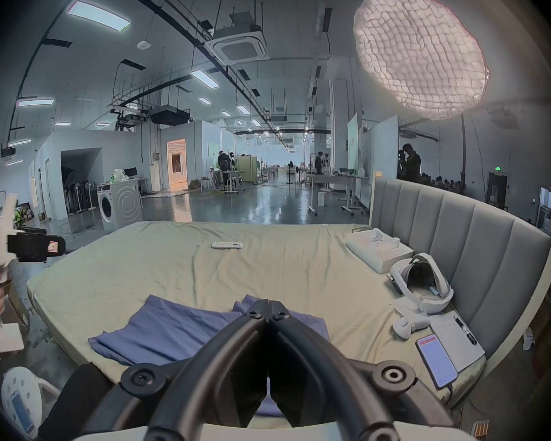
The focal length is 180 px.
Tell me the distance from the camera to the surface at (x=120, y=159). Report lengths in m.
5.19
The surface at (x=141, y=104) to the surface at (x=120, y=159), how far (m)?
2.45
For my depth test, please say which of the surface at (x=175, y=145) and the surface at (x=357, y=210) is the farther object.
surface at (x=175, y=145)
Depth to the surface at (x=348, y=216), please. Report lengths in m.
3.26
Give me the range from the camera to the surface at (x=141, y=104). Report lengths in m.
5.03
How far would I have to move to get from the surface at (x=240, y=356) to the surface at (x=357, y=210) in a straight line (m)?
4.07
Give the 3D distance separating the surface at (x=163, y=286) and the surface at (x=348, y=216). Report lengths in m.
3.25
